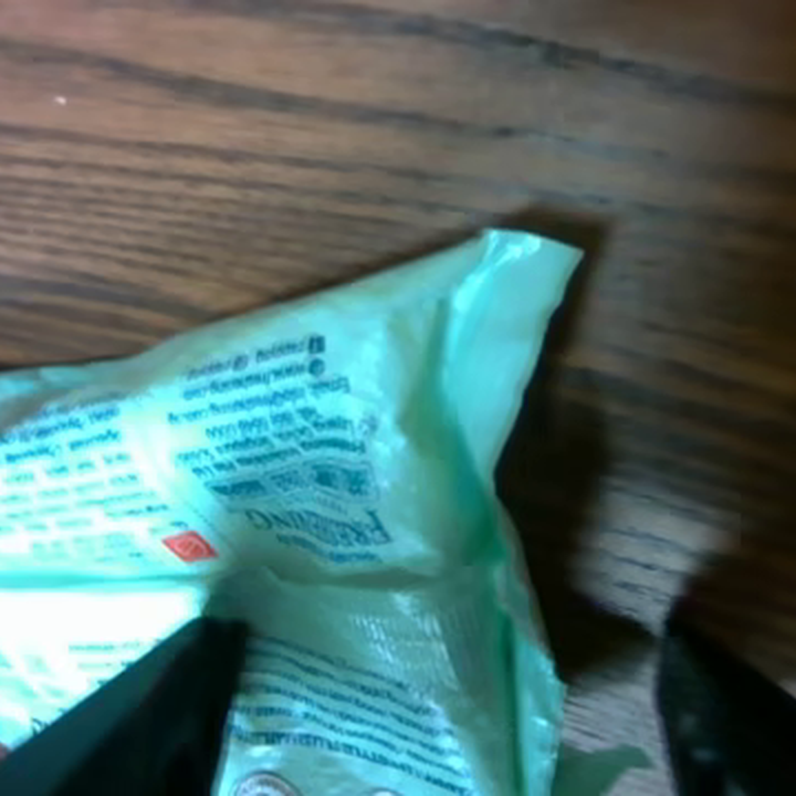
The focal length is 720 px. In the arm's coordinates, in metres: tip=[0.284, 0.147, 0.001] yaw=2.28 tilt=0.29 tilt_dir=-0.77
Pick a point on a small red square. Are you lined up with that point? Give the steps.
Small red square: at (184, 542)
Where the gripper would land: (450, 658)
Offset right in the picture ≈ -0.034 m
Offset up in the picture ≈ 0.015 m
Picture right, in the arm's axes = (cos(yaw), sin(yaw)) = (cos(2.28), sin(2.28)) = (-0.651, 0.759)
Picture up, in the arm's axes = (-sin(yaw), cos(yaw)) = (-0.759, -0.651)
Move = offset right · picture right + offset up · picture up = -0.034 · (-0.651, 0.759) + 0.015 · (-0.759, -0.651) = (0.011, -0.036) m
Goal = tip + move = (0.284, 0.147) + (0.011, -0.036) = (0.295, 0.111) m
Distance to move = √(0.011² + (-0.036)²) = 0.038 m
Lined up (within 0.02 m)? 0.038 ≥ 0.02, so no
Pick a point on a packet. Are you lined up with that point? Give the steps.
Packet: at (239, 476)
Where the gripper would land: (450, 658)
Offset right in the picture ≈ -0.025 m
Offset up in the picture ≈ 0.026 m
Picture right, in the arm's axes = (cos(yaw), sin(yaw)) = (cos(2.28), sin(2.28)) = (-0.651, 0.759)
Picture up, in the arm's axes = (-sin(yaw), cos(yaw)) = (-0.759, -0.651)
Move = offset right · picture right + offset up · picture up = -0.025 · (-0.651, 0.759) + 0.026 · (-0.759, -0.651) = (-0.003, -0.036) m
Goal = tip + move = (0.284, 0.147) + (-0.003, -0.036) = (0.281, 0.111) m
Distance to move = √((-0.003)² + (-0.036)²) = 0.036 m
Lined up (within 0.02 m)? 0.036 ≥ 0.02, so no
